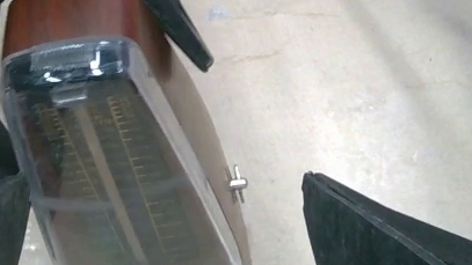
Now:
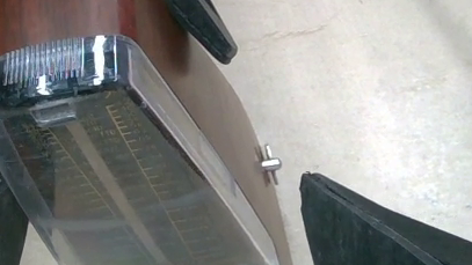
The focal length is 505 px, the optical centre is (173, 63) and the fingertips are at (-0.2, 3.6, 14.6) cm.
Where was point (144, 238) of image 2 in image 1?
[126, 230]
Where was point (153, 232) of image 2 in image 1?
[134, 224]
